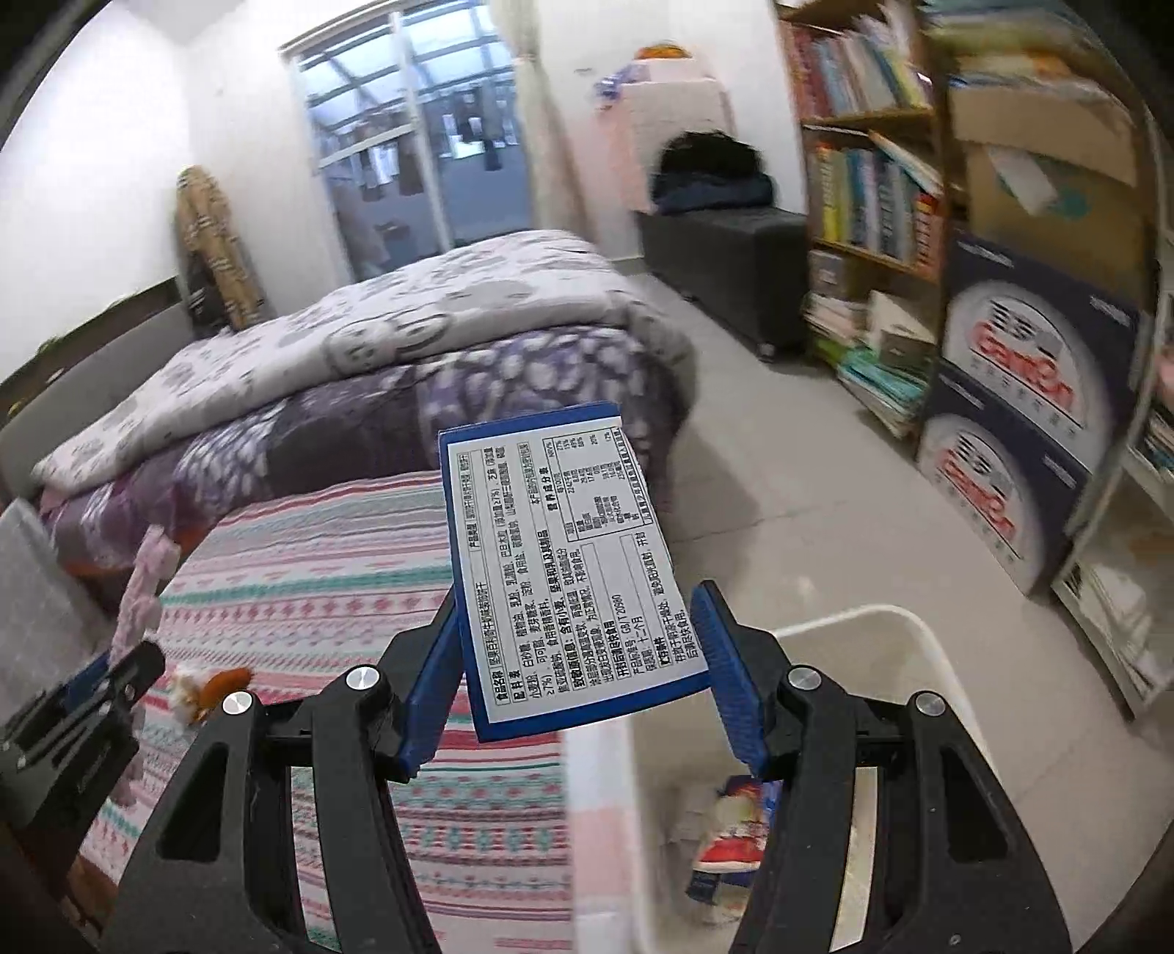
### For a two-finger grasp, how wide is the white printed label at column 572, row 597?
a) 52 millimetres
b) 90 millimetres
a

